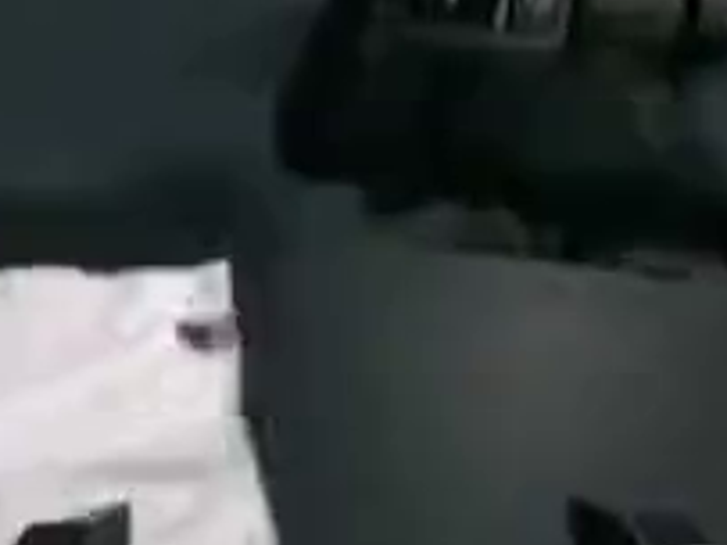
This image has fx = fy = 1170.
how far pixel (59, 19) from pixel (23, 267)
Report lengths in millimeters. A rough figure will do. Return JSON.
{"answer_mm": 3161}
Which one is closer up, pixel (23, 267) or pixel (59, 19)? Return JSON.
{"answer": "pixel (23, 267)"}
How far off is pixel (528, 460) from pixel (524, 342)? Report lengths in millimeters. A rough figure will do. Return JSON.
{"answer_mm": 89}
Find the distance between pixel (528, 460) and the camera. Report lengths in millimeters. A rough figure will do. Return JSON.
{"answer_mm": 474}
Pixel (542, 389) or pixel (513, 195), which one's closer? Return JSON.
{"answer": "pixel (542, 389)"}
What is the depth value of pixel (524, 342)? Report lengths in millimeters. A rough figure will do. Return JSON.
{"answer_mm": 552}
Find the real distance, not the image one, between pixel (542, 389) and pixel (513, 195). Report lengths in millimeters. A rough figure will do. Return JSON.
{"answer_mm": 1167}
